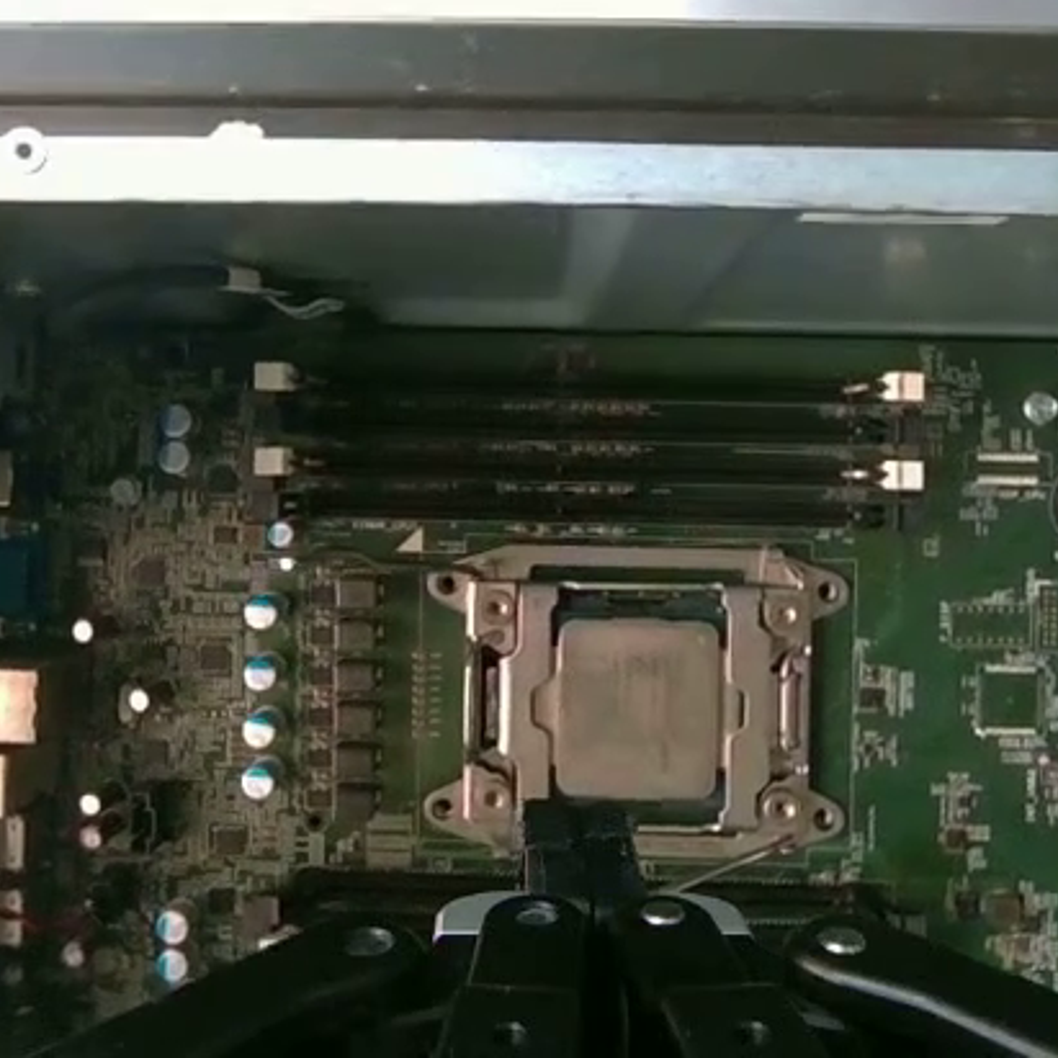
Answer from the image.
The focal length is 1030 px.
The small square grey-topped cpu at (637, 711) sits 244 mm from the camera.
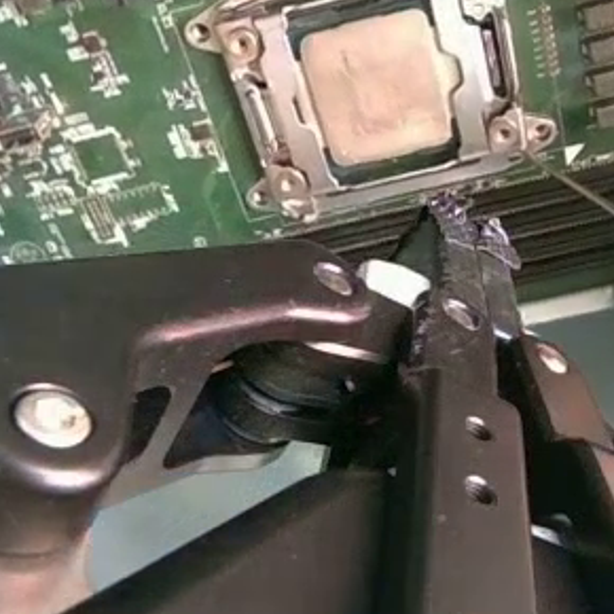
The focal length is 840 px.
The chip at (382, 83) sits 249 mm from the camera.
